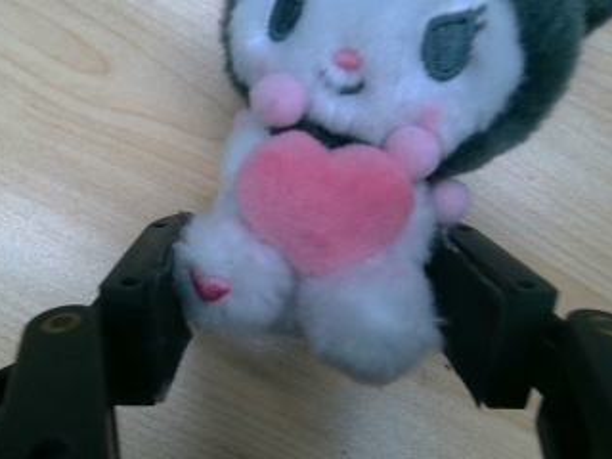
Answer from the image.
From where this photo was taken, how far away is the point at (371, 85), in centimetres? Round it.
8 centimetres.
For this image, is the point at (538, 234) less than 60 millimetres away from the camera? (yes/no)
No.
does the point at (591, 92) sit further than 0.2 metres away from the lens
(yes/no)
No.
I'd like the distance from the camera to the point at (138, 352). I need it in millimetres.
68 millimetres.
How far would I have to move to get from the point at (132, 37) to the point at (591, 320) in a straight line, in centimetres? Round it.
12 centimetres.
